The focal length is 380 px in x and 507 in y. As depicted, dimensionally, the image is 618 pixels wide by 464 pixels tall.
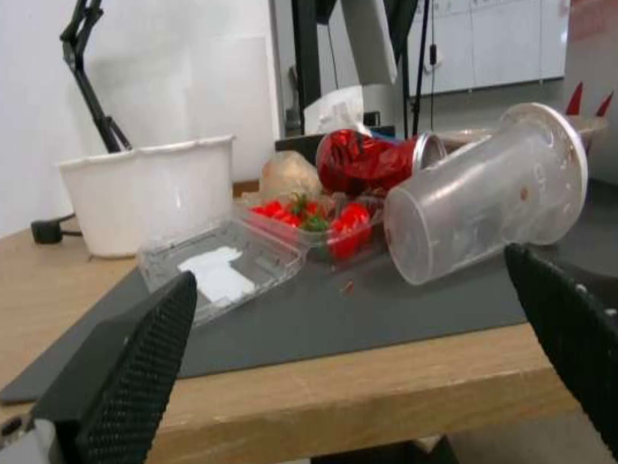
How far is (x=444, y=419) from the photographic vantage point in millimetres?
174

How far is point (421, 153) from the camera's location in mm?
332

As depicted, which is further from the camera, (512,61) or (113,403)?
(512,61)

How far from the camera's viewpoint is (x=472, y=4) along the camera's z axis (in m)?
2.467

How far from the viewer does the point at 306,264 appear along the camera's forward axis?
1.092 ft

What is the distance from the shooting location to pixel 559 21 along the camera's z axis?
249.1cm

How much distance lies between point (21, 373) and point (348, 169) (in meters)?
0.284

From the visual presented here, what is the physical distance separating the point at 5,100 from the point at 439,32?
242.3cm

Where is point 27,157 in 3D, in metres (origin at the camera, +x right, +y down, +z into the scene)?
(-0.571, -0.114, 0.771)

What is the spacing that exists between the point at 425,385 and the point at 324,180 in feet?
0.854

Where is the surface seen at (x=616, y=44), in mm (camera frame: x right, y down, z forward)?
(362, -166, 429)

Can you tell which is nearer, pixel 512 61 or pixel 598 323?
pixel 598 323

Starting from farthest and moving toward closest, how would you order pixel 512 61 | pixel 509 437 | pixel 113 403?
pixel 512 61 > pixel 509 437 > pixel 113 403

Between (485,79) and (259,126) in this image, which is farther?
(485,79)

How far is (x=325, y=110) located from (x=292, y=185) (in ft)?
0.979

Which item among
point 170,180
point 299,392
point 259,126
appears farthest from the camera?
point 259,126

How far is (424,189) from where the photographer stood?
0.823 ft

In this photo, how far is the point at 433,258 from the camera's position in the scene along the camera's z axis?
24.7 cm

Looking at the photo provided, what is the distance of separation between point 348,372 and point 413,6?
1.374 m

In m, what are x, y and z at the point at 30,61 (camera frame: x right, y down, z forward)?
(-0.545, -0.250, 0.744)

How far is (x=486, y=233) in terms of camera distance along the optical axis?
25.5cm

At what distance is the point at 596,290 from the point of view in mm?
84

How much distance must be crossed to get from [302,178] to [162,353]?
410mm
